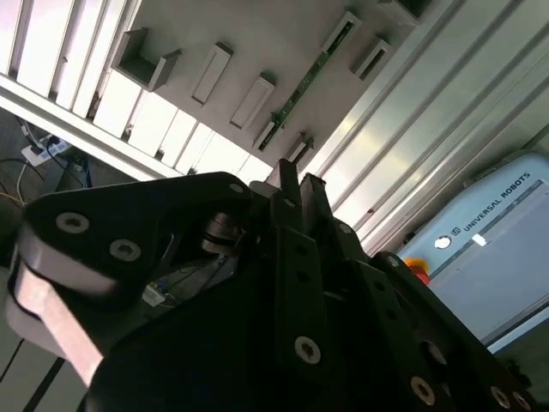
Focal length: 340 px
(1) What depth would a depth sensor at the camera report for the point at (407,165)? Tell me briefly.
Solution: Somewhere near 36.7 cm.
(2) Which is farther from the spot the photo was taken from, the point at (110,310) or the point at (348,112)? Tell me briefly.
Solution: The point at (348,112).
(3) What is the depth value of the point at (402,240)? Answer in a sentence.
Solution: That's 41.5 cm.
(4) distance camera the point at (446,347)
Tell me briefly.
Solution: 9.9 cm, roughly.
(5) Estimate how far from the lens the point at (230,372) is. Answer in a sentence.
Solution: The depth is 6.2 cm.
(6) Depth reading at the point at (439,214)? Tell me briefly.
Solution: Estimated at 35.9 cm.
